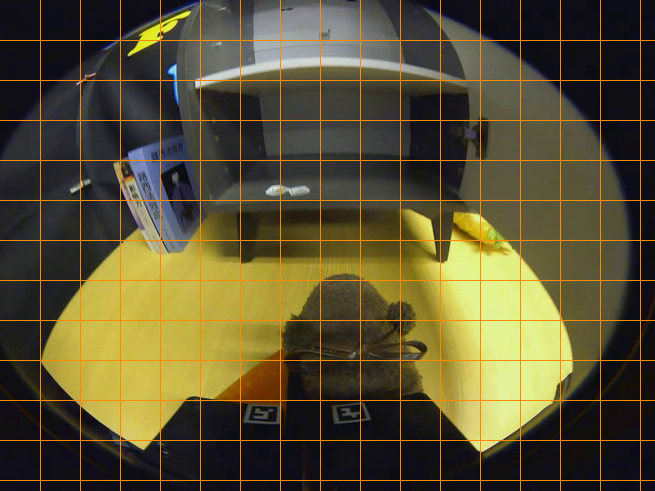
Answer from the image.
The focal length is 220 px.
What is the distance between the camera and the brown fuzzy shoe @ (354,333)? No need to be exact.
Roughly 118 millimetres
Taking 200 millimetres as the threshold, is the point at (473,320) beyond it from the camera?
Yes
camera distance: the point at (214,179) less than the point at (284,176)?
Yes
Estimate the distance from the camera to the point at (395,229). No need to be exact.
Roughly 405 millimetres
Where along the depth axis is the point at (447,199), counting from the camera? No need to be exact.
Roughly 254 millimetres
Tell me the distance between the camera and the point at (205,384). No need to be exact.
Roughly 172 millimetres
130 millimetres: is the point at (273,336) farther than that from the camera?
Yes
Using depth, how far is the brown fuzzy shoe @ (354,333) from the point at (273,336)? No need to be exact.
Roughly 154 millimetres
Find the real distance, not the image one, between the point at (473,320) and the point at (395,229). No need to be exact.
Roughly 234 millimetres
